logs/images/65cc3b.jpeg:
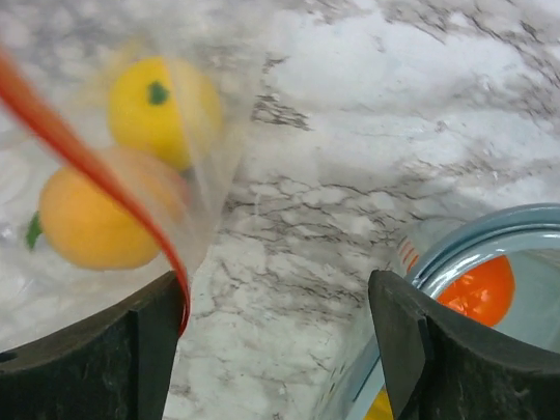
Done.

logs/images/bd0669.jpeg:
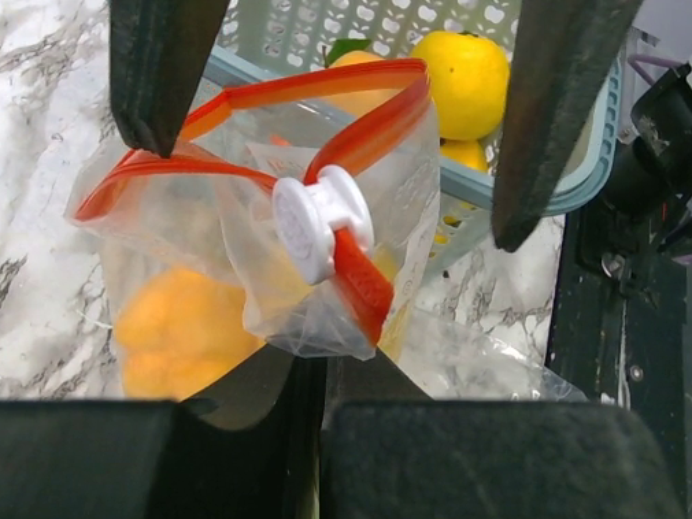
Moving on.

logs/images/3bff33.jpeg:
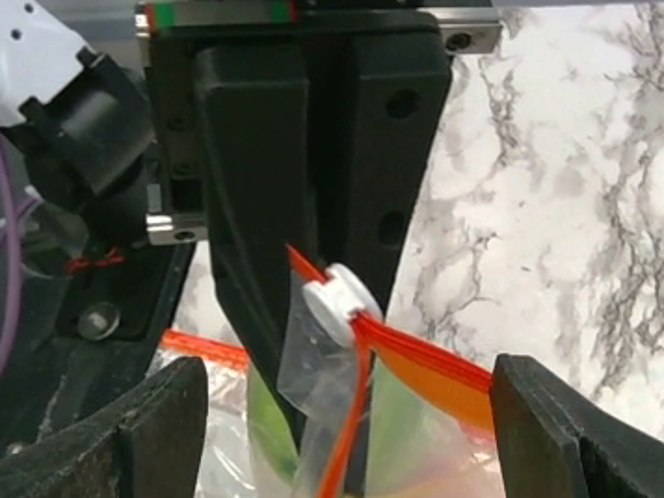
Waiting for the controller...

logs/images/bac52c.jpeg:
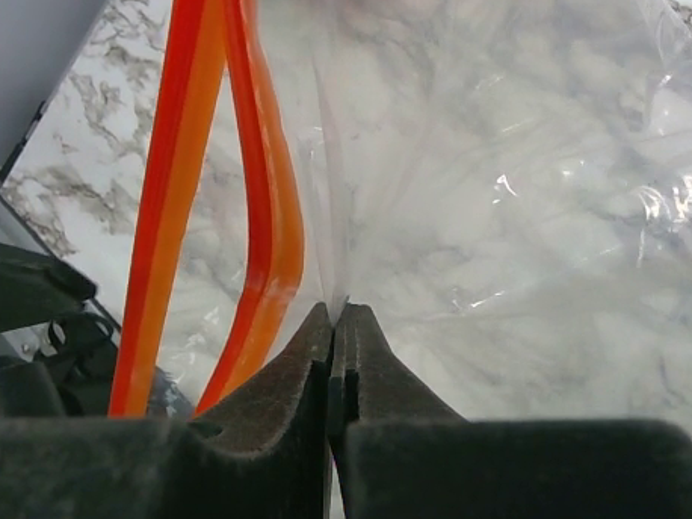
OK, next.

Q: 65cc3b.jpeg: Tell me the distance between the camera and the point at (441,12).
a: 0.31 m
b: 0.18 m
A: a
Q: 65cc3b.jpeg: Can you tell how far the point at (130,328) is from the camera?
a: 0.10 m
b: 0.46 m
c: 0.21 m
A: a
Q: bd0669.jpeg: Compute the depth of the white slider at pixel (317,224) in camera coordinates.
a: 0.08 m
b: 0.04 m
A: a
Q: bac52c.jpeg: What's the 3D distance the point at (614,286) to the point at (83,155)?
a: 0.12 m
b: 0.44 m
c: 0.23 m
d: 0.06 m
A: b
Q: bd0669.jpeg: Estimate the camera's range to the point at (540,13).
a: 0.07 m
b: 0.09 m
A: b
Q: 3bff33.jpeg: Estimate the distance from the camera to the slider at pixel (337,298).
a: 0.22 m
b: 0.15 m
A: b
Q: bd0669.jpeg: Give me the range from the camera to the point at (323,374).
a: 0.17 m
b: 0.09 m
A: b
